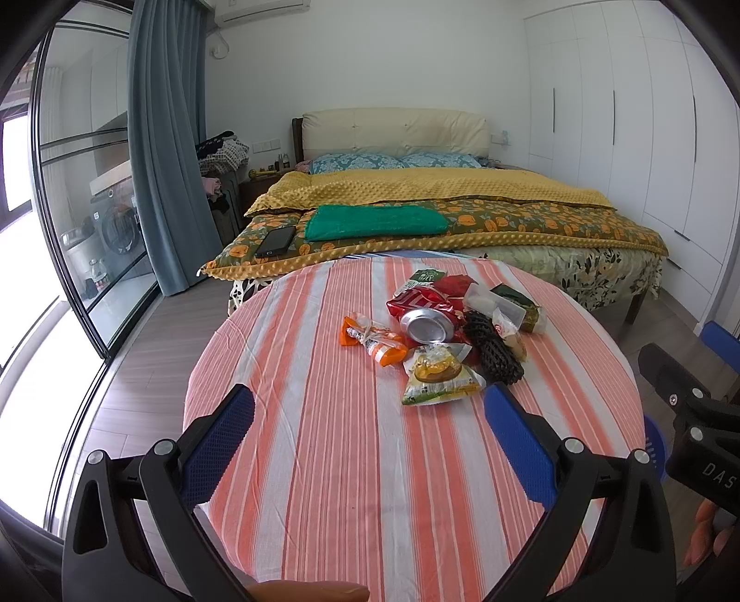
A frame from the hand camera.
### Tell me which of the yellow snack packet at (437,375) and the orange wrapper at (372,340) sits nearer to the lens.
The yellow snack packet sits closer.

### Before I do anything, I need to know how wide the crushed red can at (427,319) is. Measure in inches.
Probably around 2.5 inches.

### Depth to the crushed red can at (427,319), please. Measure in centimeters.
Looks like 32.1 centimeters.

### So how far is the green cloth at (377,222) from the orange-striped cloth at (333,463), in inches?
20.6 inches

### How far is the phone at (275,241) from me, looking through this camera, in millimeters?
Maybe 641 millimeters.

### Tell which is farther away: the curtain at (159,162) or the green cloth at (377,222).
The curtain, I'd say.

